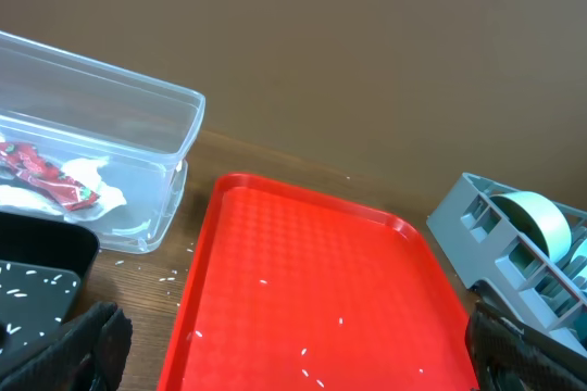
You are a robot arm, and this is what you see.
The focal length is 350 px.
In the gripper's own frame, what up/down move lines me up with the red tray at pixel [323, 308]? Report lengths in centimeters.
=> The gripper's vertical error to the red tray at pixel [323, 308], expressed in its own frame, is 17.6 centimeters down.
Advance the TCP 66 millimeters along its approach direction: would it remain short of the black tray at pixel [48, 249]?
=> yes
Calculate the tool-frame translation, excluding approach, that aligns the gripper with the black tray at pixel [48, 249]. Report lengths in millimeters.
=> The gripper should go 192 millimeters to the left and 82 millimeters down.
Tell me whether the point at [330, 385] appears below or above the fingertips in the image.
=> The point at [330, 385] appears below the fingertips in the image.
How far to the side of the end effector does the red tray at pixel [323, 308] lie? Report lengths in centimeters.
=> From here, 2.4 centimeters to the right.
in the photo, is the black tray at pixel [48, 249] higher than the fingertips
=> Yes.
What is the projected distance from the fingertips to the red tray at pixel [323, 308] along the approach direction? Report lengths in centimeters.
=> 18.8 centimeters more.
